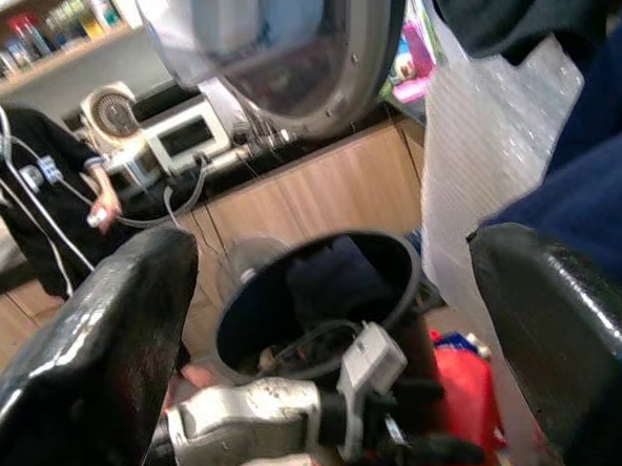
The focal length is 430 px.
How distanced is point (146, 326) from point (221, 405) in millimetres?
302

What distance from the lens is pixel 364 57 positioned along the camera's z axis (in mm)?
353

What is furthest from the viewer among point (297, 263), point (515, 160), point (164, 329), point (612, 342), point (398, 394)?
point (297, 263)

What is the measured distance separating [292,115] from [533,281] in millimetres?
430

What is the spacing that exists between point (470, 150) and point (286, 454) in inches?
11.36

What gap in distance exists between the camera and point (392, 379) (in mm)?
376

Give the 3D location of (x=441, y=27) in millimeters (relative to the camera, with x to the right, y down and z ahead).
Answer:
(97, -153, 310)

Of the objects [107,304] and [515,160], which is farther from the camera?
[515,160]

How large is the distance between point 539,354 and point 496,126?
257 mm

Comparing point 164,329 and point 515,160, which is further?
point 515,160

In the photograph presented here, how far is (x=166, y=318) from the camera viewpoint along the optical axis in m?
0.080

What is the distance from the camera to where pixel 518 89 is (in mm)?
266

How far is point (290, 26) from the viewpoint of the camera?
370mm

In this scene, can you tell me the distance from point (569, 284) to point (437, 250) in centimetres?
42.3

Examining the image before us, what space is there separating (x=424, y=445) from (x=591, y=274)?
35.4cm

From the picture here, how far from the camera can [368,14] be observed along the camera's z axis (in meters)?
0.323

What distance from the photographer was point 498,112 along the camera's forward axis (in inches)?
11.43

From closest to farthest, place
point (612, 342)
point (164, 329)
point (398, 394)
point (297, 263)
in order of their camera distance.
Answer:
1. point (612, 342)
2. point (164, 329)
3. point (398, 394)
4. point (297, 263)

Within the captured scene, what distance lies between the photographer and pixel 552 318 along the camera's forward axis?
0.229 ft

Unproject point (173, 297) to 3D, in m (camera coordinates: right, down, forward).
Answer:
(-0.027, 0.013, 0.083)

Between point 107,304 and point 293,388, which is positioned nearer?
point 107,304

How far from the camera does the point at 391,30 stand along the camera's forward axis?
12.89 inches

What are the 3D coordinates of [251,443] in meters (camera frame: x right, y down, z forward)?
(-0.047, 0.166, 0.340)
